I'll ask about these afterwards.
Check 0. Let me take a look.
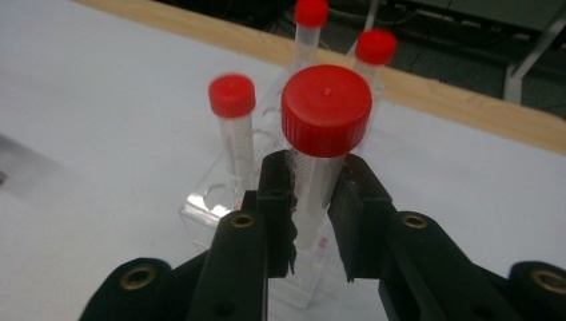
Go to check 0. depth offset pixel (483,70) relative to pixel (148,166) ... 119 cm
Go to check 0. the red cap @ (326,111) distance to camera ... 5 cm
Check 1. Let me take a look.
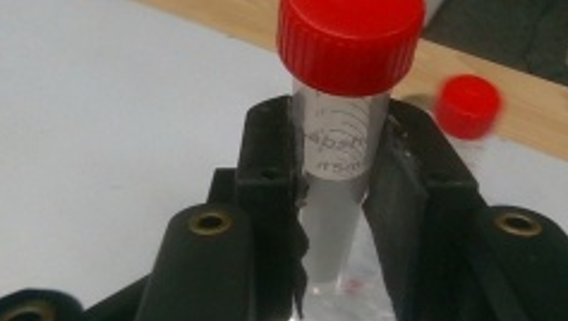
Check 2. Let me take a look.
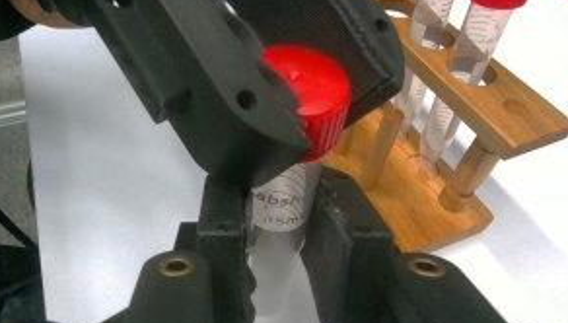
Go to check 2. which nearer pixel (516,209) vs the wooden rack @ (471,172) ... the wooden rack @ (471,172)
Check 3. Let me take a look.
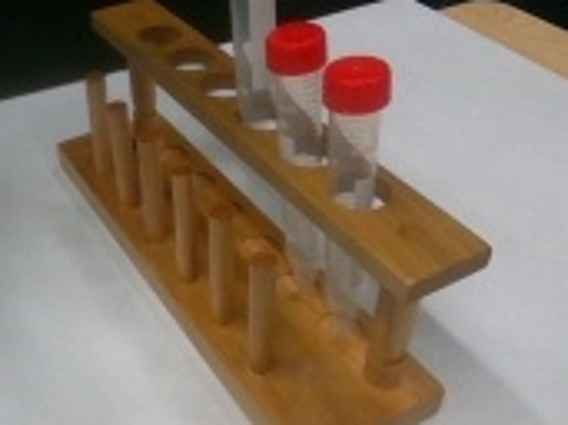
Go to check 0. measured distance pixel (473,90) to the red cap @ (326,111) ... 160 cm
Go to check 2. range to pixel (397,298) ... 7 cm
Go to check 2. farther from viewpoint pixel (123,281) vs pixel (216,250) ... pixel (123,281)
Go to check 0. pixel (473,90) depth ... 135 cm
